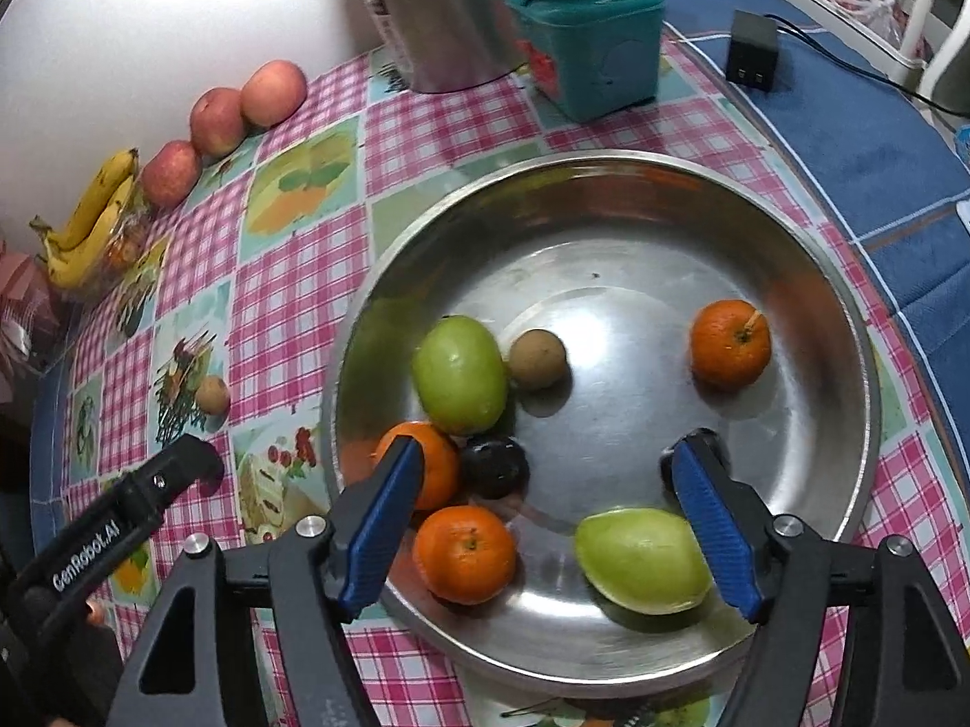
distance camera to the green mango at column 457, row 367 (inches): 6
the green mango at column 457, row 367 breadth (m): 0.04
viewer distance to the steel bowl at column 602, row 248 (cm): 20
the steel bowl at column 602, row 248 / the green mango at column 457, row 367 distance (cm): 9
